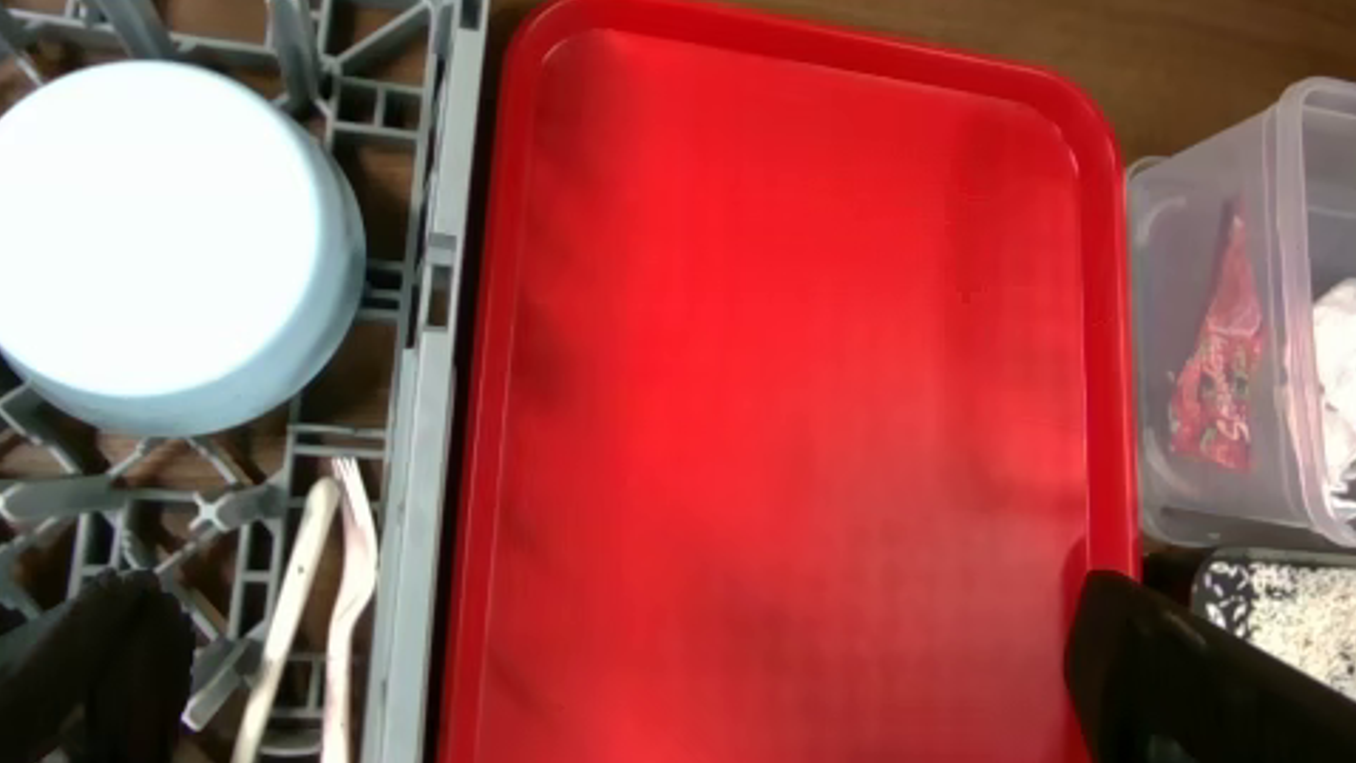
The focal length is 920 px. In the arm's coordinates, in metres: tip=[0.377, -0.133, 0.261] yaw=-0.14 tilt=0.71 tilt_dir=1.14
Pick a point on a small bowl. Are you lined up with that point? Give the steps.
Small bowl: pixel (157, 219)
Where the gripper would land if lowered vertically: (458, 530)
Offset right in the image ≈ -0.092 m
Offset up in the image ≈ 0.087 m
Image right, in the arm's axes = (cos(yaw), sin(yaw)) = (cos(-0.14), sin(-0.14)) = (0.990, -0.140)
Image up, in the arm's axes = (-sin(yaw), cos(yaw)) = (0.140, 0.990)
Move = offset right · image right + offset up · image up = -0.092 · (0.990, -0.140) + 0.087 · (0.140, 0.990) = (-0.079, 0.099) m
Target = tip + move = (0.377, -0.133) + (-0.079, 0.099) = (0.298, -0.034) m
Distance to move = √((-0.079)² + 0.099²) = 0.127 m
Lined up (within 0.02 m)? 0.127 ≥ 0.02, so no
